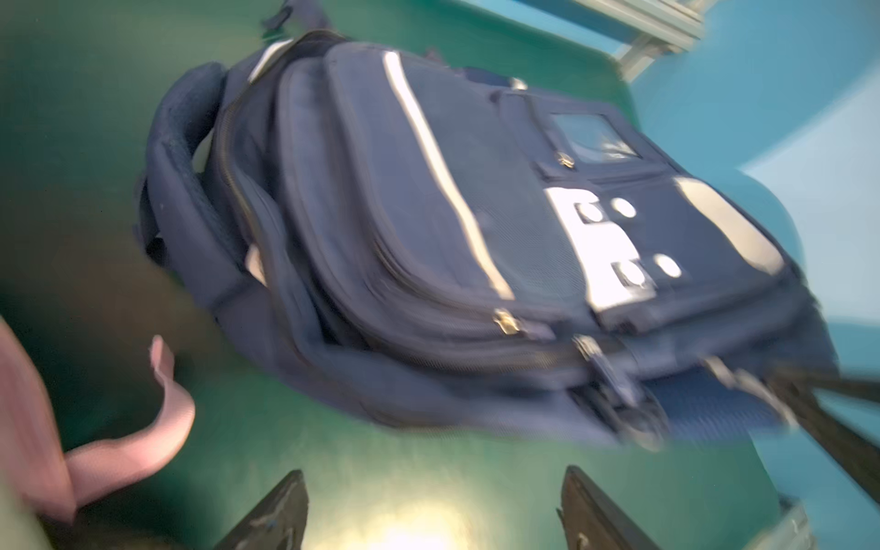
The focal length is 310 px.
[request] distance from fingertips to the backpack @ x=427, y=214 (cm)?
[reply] 10.9cm.
